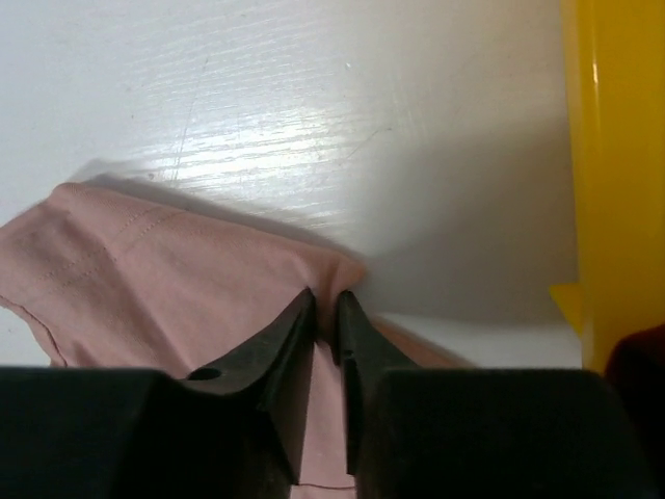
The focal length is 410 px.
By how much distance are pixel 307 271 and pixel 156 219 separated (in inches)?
2.25

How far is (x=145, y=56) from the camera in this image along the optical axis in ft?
0.425

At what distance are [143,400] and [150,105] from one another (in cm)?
12.7

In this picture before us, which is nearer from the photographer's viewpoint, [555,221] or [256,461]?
[256,461]

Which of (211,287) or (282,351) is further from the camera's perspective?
(211,287)

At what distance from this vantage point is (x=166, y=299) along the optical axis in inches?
6.12

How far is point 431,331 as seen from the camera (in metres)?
0.144

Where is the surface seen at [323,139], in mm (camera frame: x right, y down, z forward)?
(-5, -34, 128)

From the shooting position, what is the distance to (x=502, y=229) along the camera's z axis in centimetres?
12.7

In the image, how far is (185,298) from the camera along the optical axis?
15.3cm

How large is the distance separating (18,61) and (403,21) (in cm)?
13.0

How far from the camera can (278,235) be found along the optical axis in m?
0.142

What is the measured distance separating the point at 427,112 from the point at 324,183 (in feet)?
0.126

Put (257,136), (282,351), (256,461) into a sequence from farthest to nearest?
(257,136) → (282,351) → (256,461)

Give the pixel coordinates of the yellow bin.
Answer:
(613,156)

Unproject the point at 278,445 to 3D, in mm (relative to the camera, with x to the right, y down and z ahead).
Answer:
(-12, 37, 76)

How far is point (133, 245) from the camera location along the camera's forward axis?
150 mm

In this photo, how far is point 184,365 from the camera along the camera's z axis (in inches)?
6.51
